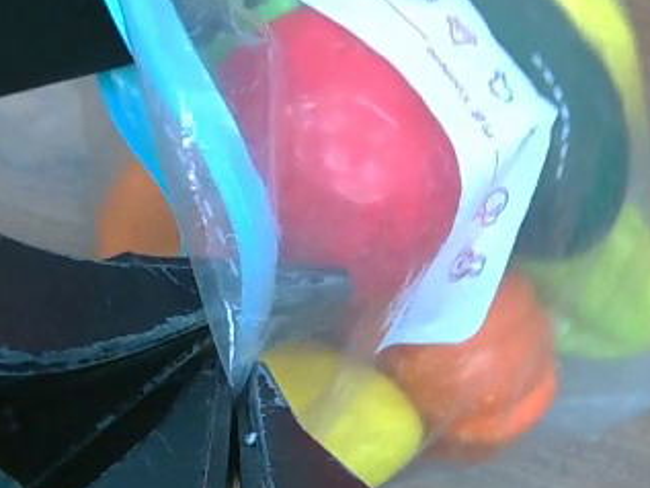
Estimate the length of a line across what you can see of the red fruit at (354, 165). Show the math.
Real size ≈ 6.8 cm
Endpoints: (299, 8), (399, 290)
Size in the image = √((399 - 299)² + (290 - 8)²) = 299 px
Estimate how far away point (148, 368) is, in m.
0.145
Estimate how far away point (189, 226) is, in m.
0.140
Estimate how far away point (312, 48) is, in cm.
17.6
